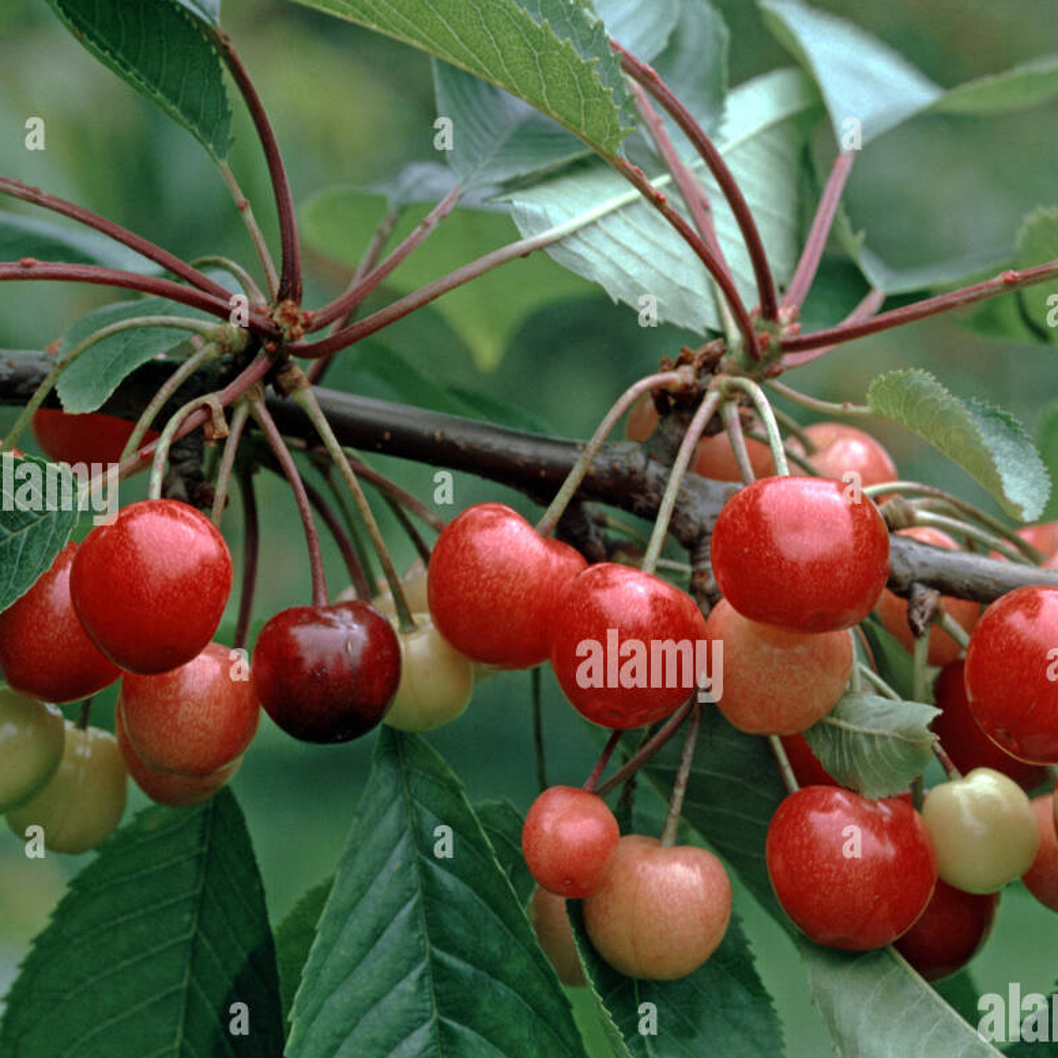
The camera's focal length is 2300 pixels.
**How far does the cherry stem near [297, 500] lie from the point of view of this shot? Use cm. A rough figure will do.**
29 cm

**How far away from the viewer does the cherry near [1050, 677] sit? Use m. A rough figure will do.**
0.28 m

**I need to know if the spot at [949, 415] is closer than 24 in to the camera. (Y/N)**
Y

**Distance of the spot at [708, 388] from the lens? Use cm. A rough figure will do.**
30 cm

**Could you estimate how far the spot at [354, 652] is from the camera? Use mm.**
282 mm

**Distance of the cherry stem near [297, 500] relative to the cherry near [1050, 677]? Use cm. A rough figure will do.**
10 cm

